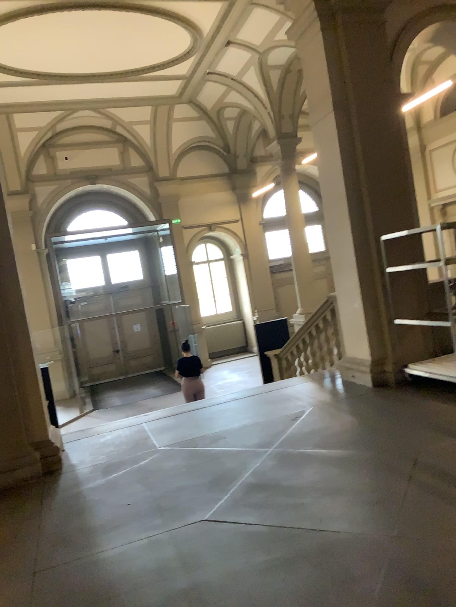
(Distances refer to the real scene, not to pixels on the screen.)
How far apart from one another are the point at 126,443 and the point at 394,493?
277cm

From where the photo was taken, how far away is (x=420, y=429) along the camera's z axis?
4.06 metres

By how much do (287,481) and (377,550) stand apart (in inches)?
40.7

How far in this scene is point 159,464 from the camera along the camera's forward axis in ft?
13.9

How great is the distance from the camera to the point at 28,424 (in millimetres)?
4508

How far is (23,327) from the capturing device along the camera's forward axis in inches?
183

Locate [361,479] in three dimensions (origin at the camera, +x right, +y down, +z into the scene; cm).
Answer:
(88, 118, 337)

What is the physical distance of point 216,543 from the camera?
2.85 m

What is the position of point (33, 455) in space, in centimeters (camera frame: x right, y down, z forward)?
(-171, 135, 443)

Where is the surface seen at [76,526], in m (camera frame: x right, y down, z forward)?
(-1.01, 1.49, 3.35)

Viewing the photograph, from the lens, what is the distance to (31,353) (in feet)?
15.5

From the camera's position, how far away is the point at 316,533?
279 cm

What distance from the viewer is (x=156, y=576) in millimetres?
2631

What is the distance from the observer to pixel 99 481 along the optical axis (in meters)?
4.08
